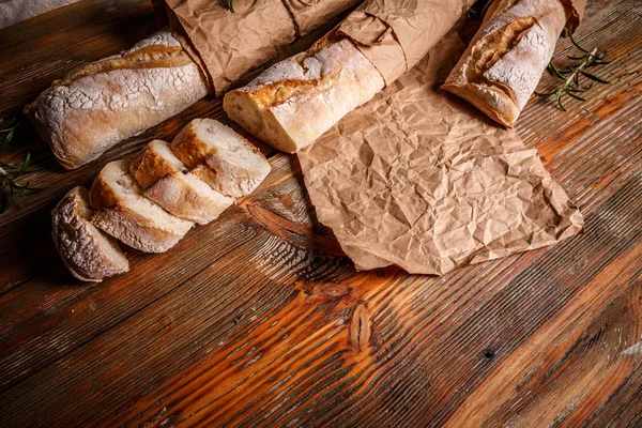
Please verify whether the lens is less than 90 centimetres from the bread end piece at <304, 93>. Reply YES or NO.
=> YES
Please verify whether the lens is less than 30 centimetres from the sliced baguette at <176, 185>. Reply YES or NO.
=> NO
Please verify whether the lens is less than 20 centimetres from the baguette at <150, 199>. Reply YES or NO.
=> NO
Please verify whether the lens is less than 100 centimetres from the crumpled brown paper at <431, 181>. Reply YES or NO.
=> YES
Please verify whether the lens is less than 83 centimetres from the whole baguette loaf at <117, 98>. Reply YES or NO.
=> YES
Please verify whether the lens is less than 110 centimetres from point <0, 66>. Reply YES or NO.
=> YES
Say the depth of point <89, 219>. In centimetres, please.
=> 46.5 centimetres from the camera.
